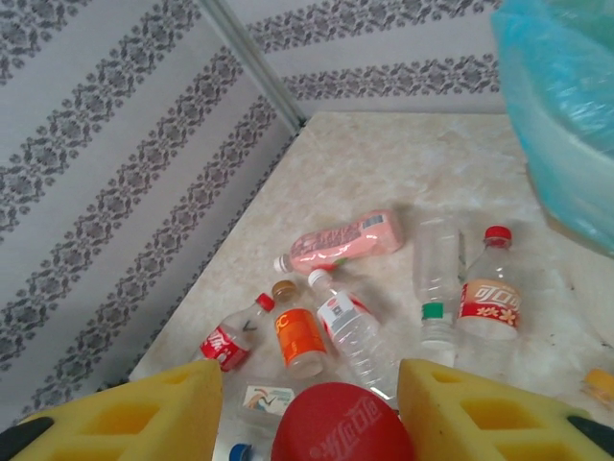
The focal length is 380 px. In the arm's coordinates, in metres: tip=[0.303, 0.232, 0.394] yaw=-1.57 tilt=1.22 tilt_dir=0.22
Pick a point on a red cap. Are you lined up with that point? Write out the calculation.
Red cap: pixel (341, 423)
Going straight down, the gripper lands: below the picture
Gap right in the picture ≈ 0.009 m
Gap up in the picture ≈ -0.013 m, ignoring height (the point only appears above the landing spot because of the viewpoint)
Picture right, in the arm's axes = (cos(yaw), sin(yaw)) = (cos(-1.57), sin(-1.57)) = (0.001, -1.000)
Picture up, in the arm's axes = (-sin(yaw), cos(yaw)) = (1.000, 0.001)
Move = gap right * picture right + gap up * picture up = 0.009 * (0.001, -1.000) + (-0.013) * (1.000, 0.001) = (-0.013, -0.009) m
Target = tip + move = (0.303, 0.232) + (-0.013, -0.009) = (0.290, 0.223) m
Distance to move = sqrt((-0.013)^2 + (-0.009)^2) = 0.016 m
Lined up (within 0.02 m)? 0.016 < 0.02, so yes
